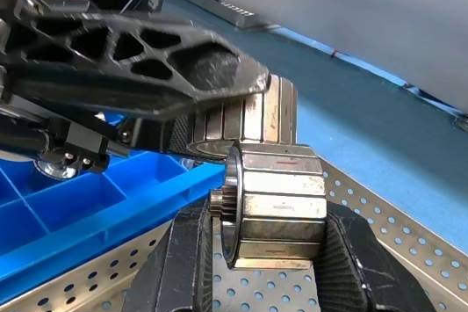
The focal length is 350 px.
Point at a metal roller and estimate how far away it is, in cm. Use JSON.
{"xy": [277, 206], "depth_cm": 8.2}
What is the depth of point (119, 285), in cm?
23.4
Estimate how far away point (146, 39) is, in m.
0.086
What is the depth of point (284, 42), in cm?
72.7
